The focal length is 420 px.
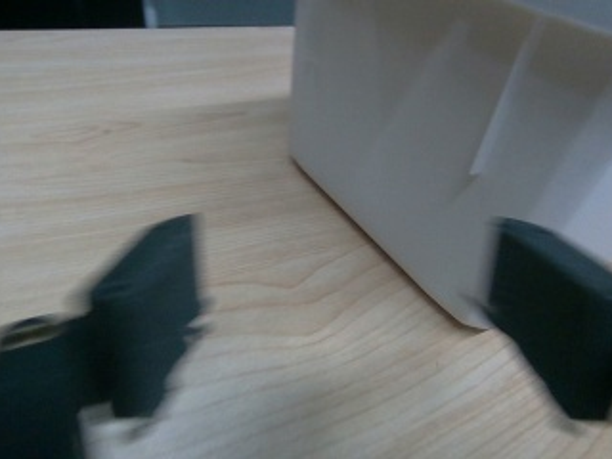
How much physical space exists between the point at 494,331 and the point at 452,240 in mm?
48

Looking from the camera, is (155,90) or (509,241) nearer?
(509,241)

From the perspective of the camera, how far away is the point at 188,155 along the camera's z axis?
0.25m

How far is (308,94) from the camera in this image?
213 millimetres

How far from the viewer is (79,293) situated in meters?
0.17

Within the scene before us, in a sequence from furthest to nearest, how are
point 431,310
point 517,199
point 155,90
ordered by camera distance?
point 155,90, point 431,310, point 517,199

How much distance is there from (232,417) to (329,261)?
8.4cm

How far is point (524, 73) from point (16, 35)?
1.398ft

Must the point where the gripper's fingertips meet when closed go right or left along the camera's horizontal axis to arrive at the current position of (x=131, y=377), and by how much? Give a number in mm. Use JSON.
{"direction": "left", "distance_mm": 37}

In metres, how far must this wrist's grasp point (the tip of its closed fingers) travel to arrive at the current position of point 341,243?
0.09

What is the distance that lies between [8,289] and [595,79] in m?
0.21

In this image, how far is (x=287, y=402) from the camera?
14.1 centimetres

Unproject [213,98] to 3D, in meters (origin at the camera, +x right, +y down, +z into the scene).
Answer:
(-0.070, -0.099, 0.312)

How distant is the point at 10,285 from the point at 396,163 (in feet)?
0.54

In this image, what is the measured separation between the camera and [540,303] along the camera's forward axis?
0.251 feet

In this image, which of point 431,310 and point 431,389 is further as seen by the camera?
point 431,310

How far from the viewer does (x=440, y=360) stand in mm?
161

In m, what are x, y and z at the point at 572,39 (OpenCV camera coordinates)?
(0.068, -0.048, 0.104)

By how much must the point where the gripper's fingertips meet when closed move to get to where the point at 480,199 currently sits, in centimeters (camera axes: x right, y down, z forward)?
(4.7, -1.7, 2.1)

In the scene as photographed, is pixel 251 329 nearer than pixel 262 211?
Yes

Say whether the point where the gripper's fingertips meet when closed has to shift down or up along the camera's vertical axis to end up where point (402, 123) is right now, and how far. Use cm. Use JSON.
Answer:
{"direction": "up", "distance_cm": 4.9}

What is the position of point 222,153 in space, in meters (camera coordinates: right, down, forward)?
(-0.051, -0.046, 0.256)

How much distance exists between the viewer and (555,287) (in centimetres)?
7.3

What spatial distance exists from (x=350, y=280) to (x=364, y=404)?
0.190ft

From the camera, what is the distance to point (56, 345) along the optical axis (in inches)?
2.30

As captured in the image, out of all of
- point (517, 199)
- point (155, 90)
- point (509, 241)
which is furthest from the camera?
point (155, 90)

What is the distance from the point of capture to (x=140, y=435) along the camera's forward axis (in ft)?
0.42
